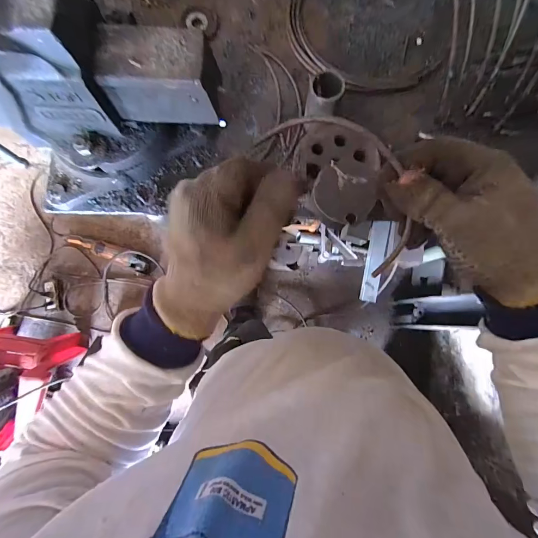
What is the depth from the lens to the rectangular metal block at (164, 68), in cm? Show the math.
Edges: (94, 73), (219, 73)
Real size across the line of sight: about 13.8 cm
Apparent size = 219 - 94 = 125 px
Focal length: about 320 px
Distance from the camera = focal length * real size / apparent size = 320 * 13.8 / 125 = 35.3 cm
